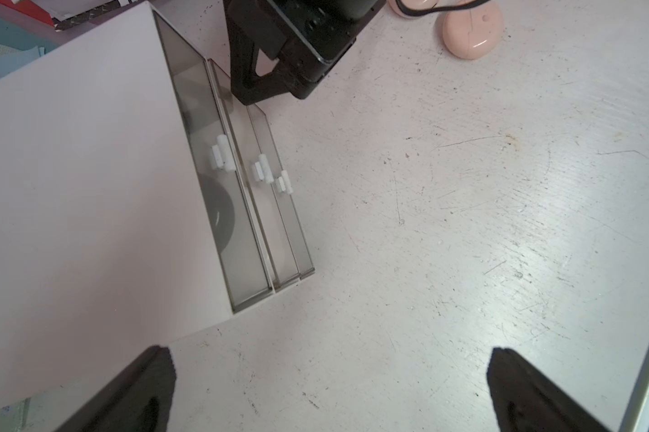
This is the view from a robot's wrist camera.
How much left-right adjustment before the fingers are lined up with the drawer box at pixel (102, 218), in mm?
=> Measured left/right from the fingertips, the drawer box at pixel (102, 218) sits 117 mm left.
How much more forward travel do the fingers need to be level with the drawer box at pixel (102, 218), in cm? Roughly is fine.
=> Moving straight along its axis, the tool tip reaches the level of the drawer box at pixel (102, 218) after 6 cm.
